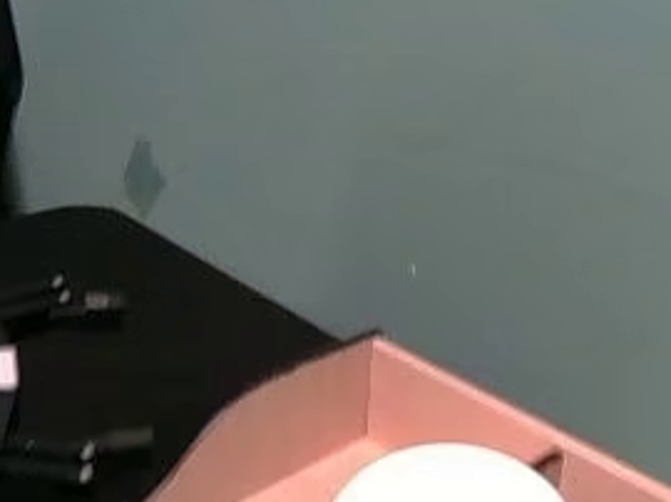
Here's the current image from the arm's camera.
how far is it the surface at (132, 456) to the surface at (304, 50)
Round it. Close to 0.37 meters.
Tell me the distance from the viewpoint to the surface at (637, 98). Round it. It's roughly 0.50 meters from the lens.
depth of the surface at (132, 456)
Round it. The surface at (132, 456) sits about 0.41 meters away.
